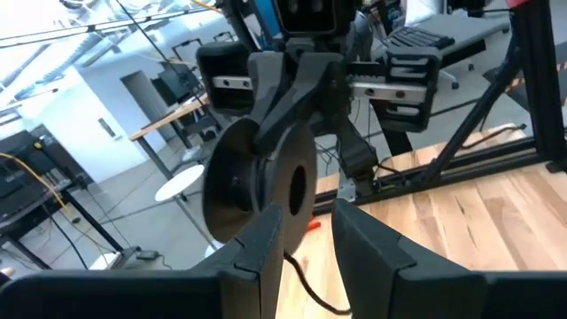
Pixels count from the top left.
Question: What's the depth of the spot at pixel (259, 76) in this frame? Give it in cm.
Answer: Roughly 19.6 cm from the viewpoint.

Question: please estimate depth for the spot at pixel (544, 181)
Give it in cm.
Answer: Maybe 53.5 cm.

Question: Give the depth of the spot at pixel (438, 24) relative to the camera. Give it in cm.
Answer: Estimated at 111.0 cm.

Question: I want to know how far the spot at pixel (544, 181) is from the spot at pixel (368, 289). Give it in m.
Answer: Close to 0.657 m.

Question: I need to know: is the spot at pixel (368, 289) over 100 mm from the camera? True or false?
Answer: false

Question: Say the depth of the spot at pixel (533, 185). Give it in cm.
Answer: I'd estimate 53.7 cm.

